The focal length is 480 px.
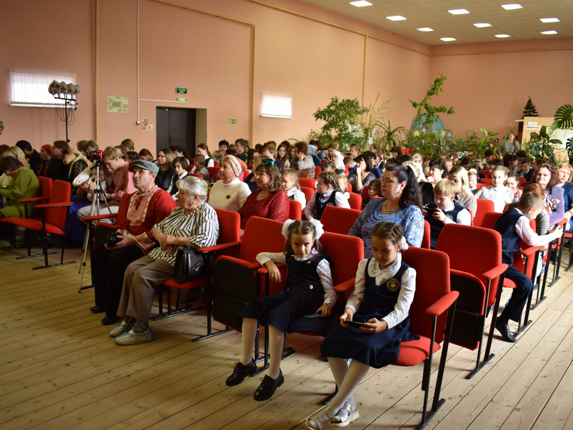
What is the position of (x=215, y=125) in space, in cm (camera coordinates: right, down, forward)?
(-161, -203, 1102)

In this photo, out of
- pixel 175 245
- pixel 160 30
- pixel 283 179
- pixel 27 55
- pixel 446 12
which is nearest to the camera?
pixel 175 245

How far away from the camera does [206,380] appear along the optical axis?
2945mm

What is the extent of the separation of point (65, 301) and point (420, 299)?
3.05 meters

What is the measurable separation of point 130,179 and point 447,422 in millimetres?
4359

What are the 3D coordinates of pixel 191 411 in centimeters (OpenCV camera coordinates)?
(-51, 106, 261)

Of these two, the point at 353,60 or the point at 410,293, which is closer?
the point at 410,293

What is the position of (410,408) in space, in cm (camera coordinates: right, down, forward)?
(69, 107, 268)

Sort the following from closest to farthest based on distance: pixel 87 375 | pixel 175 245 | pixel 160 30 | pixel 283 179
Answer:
pixel 87 375 → pixel 175 245 → pixel 283 179 → pixel 160 30

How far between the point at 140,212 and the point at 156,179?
2.66m

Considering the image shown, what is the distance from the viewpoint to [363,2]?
12.1 m

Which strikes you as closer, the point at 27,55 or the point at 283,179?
the point at 283,179

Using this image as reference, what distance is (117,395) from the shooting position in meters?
2.75

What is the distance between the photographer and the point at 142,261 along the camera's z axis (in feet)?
11.8

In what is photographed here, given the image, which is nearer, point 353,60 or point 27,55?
point 27,55

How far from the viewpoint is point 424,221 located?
345 cm

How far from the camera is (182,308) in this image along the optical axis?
13.4 feet

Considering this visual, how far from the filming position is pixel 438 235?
3702mm

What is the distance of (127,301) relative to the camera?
3526 mm

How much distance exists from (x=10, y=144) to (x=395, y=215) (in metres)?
7.37

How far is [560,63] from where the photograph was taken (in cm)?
1540

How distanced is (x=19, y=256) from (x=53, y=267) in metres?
0.70

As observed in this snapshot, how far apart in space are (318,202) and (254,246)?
4.47ft
